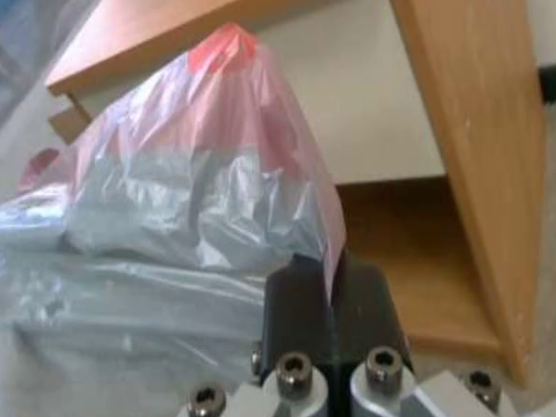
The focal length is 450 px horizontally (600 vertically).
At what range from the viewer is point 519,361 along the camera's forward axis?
489 mm

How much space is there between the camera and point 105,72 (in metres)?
0.441

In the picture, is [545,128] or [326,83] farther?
[545,128]

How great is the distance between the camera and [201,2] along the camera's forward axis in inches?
14.15

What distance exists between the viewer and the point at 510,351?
0.482 meters

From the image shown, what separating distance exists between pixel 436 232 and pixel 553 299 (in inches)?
5.86

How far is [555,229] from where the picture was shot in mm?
583

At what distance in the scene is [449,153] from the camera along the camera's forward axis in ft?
1.123

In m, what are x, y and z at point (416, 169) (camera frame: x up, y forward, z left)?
(0.024, 0.373, -0.114)

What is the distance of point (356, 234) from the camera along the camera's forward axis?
67.0cm

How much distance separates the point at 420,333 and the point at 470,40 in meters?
0.279

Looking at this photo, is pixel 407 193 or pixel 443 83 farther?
pixel 407 193

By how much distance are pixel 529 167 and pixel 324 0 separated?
1.231ft

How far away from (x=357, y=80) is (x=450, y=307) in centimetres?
29.3

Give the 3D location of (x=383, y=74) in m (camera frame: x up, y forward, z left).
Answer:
(0.072, 0.325, -0.076)

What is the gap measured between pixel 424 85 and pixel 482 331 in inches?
11.20

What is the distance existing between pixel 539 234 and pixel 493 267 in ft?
0.734

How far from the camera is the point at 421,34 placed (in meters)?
0.288

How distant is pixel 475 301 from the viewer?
523mm

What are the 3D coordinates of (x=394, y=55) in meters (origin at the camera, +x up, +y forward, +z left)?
(0.078, 0.308, -0.079)
